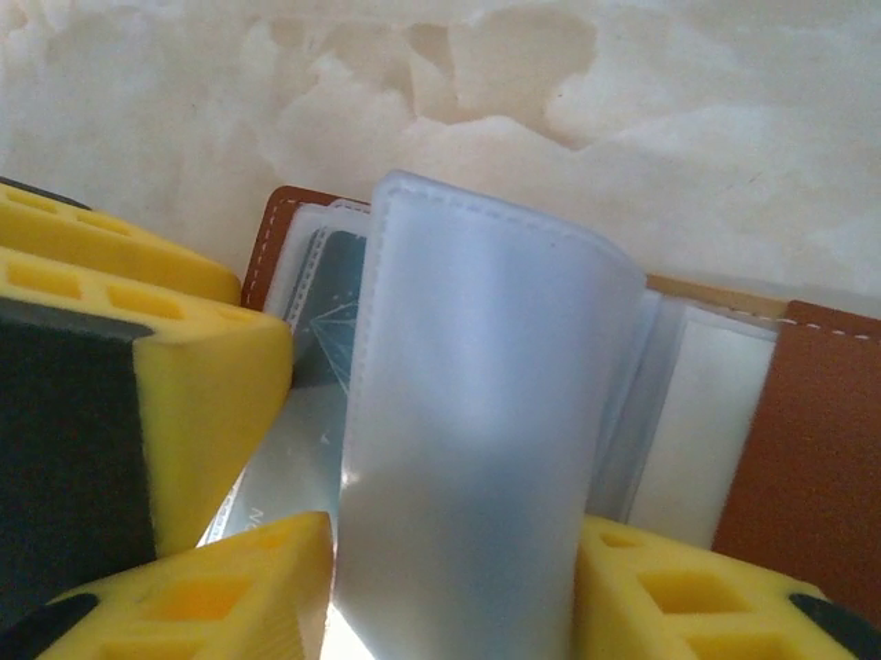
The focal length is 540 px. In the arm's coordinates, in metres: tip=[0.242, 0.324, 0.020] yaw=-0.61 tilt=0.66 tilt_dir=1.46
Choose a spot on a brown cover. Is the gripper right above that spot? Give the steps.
Brown cover: pixel (803, 509)
Where the gripper would land: (444, 540)
Offset right in the image ≈ 0.057 m
Offset up in the image ≈ 0.007 m
Image right, in the arm's axes = (cos(yaw), sin(yaw)) = (cos(-0.61), sin(-0.61)) = (0.820, -0.573)
Image up, in the arm's axes = (-sin(yaw), cos(yaw)) = (0.573, 0.820)
Move = offset right × image right + offset up × image up = 0.057 × (0.820, -0.573) + 0.007 × (0.573, 0.820) = (0.051, -0.027) m
Target = tip + move = (0.242, 0.324) + (0.051, -0.027) = (0.293, 0.297) m
Distance to move = √(0.051² + (-0.027)²) = 0.058 m
Lined up (within 0.02 m)? 0.058 ≥ 0.02, so no
